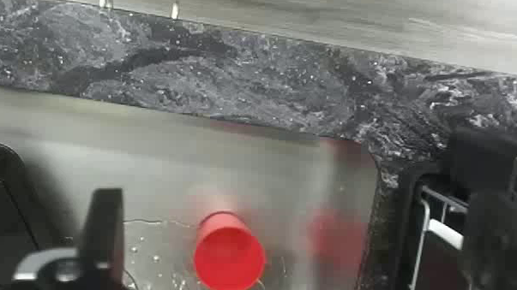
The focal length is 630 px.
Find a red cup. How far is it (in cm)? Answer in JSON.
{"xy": [230, 256], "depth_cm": 68.5}
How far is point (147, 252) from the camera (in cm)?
77.0
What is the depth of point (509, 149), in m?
0.47
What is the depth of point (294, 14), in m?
1.44
